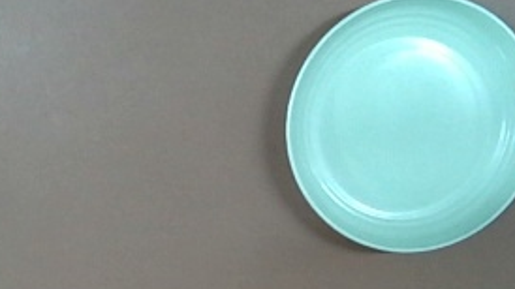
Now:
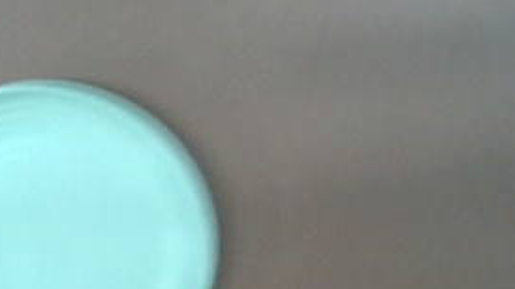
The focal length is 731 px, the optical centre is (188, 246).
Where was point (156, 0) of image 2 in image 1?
out of view
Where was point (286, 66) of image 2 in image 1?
out of view
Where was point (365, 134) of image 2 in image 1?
out of view
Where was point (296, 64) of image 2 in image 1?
out of view
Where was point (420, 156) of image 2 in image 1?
out of view
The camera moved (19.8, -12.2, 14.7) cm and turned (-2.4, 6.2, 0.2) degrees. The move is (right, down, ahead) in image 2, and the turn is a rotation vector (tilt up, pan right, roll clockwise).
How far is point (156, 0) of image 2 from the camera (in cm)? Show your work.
Match in image 1: out of view, so can't triangulate
Depth by eye ≈ 41.8 cm
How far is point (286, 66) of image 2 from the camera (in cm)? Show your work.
Match in image 1: out of view, so can't triangulate
Depth by eye ≈ 43.5 cm
